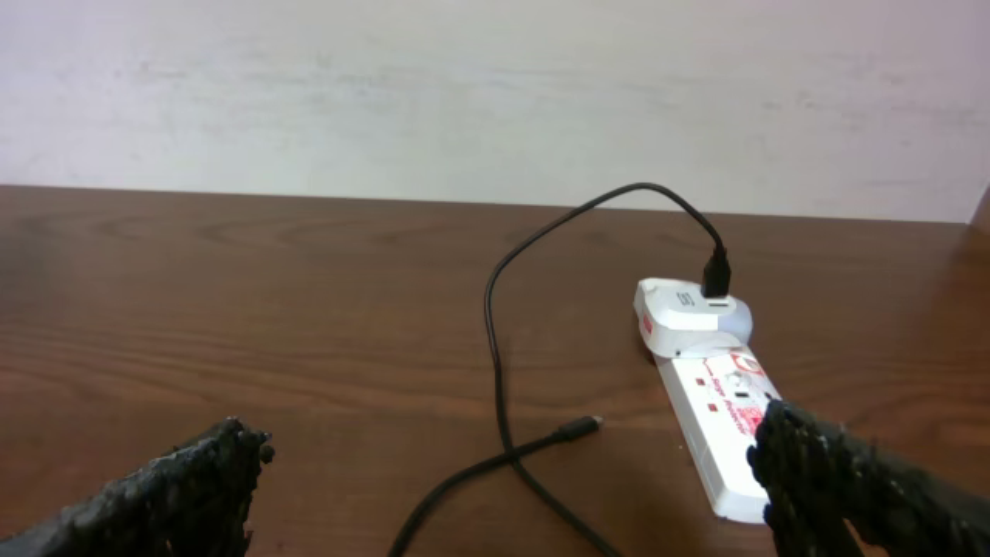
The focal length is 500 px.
How far do I need to slide sideways to line up with the black plug located at [716, 276]? Answer in m. Answer in a sentence. -> The off-center distance of the black plug located at [716, 276] from the gripper centerline is 0.151 m to the right.
How much further along its pointing direction must the tool tip go to reach the level of the black plug located at [716, 276]? Answer in m. Answer in a sentence. -> Only counting the approach direction, the black plug located at [716, 276] is forward of the fingertip plane by 0.235 m.
